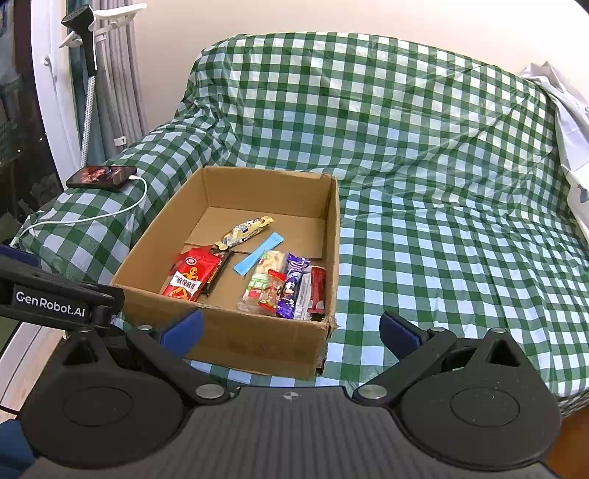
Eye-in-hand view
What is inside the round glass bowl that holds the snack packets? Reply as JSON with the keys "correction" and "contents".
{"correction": "The packets are in an open cardboard box, not a round glass bowl.", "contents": "several wrapped snack packets and bars"}
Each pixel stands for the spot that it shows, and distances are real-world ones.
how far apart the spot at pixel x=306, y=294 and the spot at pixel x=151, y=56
1134 mm
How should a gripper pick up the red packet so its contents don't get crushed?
Pinch it gently by an edge and lift it slowly, without squeezing the middle.
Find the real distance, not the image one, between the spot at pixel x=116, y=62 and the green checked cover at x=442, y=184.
1226 mm
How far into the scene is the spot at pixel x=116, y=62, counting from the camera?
716 mm
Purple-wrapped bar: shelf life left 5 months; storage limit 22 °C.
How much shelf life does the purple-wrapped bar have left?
5 months
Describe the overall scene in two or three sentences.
An open cardboard box holding a handful of colourful wrapped items sits on a surface draped in green and white checked cloth. A phone with a white cable lies to the left, near a window or glass door with a grey curtain. Black gripper parts fill the bottom of the view.
